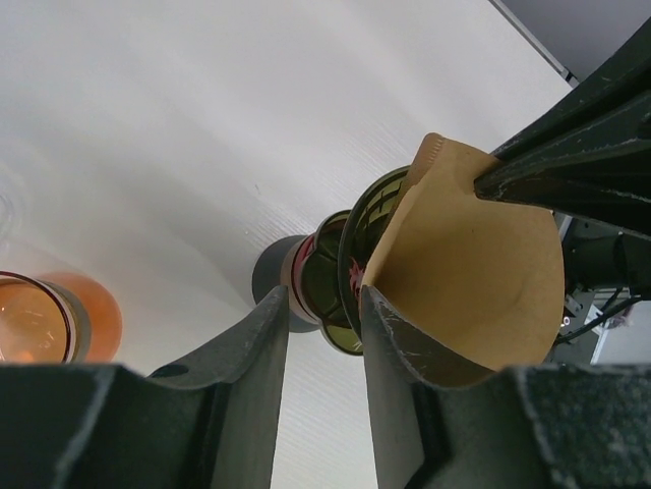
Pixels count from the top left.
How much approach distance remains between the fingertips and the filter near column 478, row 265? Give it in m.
0.039
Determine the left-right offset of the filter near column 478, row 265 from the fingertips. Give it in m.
right 0.077
